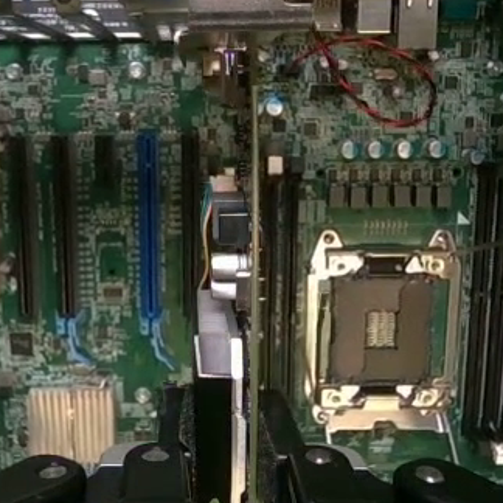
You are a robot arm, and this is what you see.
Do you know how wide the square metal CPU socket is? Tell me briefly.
About 0.077 metres, judging by the image.
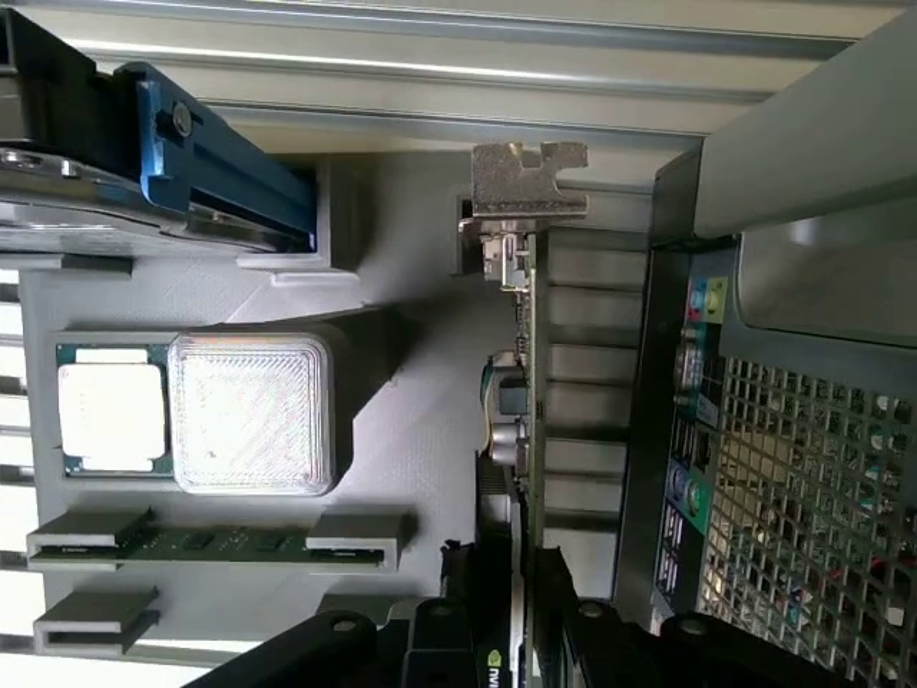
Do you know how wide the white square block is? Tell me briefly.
About 0.027 metres, judging by the image.
